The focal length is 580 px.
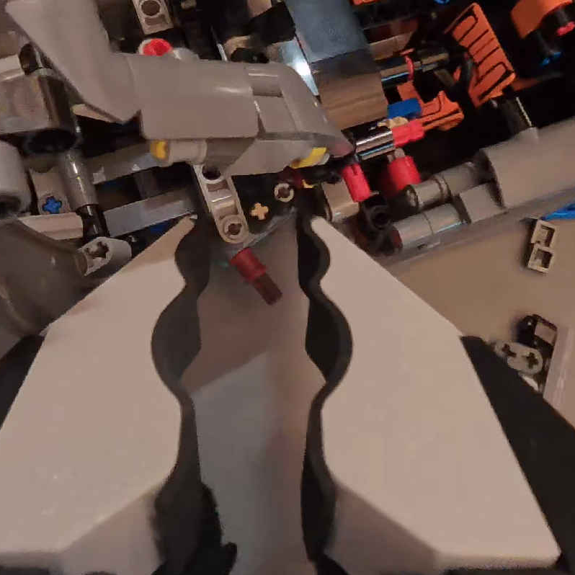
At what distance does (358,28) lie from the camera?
0.460 feet

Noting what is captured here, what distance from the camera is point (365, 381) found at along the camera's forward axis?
87 mm

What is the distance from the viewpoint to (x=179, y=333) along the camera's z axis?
100 mm

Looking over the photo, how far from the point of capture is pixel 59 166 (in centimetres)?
14.9

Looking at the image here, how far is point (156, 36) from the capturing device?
0.147 meters
